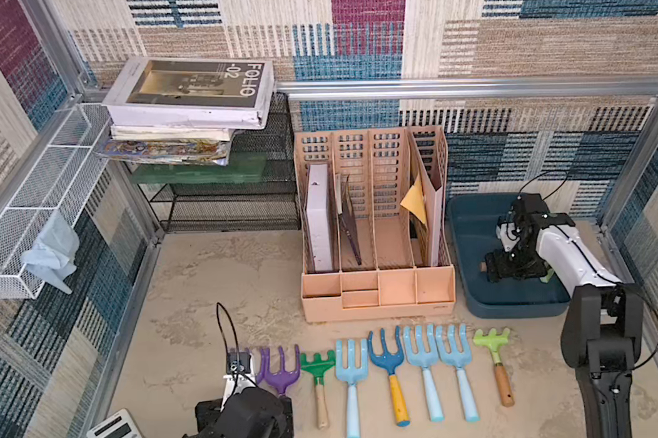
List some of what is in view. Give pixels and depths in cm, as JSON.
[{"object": "crumpled plastic bag", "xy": [50, 258], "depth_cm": 67.2}, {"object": "stack of magazines", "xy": [166, 145], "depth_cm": 83.9}, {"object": "black mesh shelf rack", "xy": [257, 182], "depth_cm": 96.8}, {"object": "white folio book", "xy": [195, 93], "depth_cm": 84.6}, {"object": "pink plastic desk organizer", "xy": [364, 210], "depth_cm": 122.3}, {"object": "green folder on shelf", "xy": [239, 169], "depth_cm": 103.2}]
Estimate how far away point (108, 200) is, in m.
1.077
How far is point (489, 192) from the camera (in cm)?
120.9
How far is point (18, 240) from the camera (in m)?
0.743
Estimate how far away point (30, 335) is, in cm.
81.5
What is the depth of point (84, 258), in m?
0.975
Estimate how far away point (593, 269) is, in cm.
72.3
